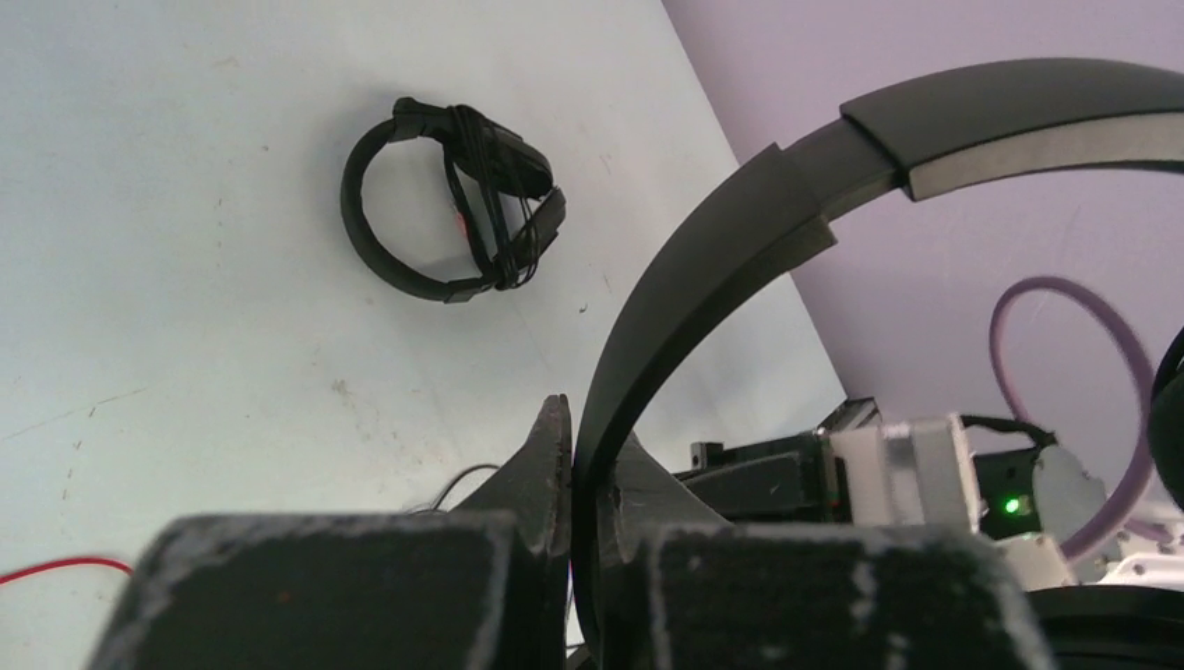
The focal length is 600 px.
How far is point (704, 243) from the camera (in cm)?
7.8
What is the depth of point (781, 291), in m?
0.801
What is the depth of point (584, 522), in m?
0.099
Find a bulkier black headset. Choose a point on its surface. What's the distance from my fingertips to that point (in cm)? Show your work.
Where the fingertips would meet: at (586, 407), depth ≈ 14.9 cm
Bulkier black headset: at (453, 196), depth ≈ 51.7 cm
Forward = object depth − fingertip depth = 51.7 − 14.9 = 36.8 cm
Right of the fingertips ≈ -12.1 cm
Down from the fingertips ≈ -13.9 cm
Straight-line distance = √(forward² + right² + down²) = √(36.8² + (-12.1)² + (-13.9)²) = 41.2 cm
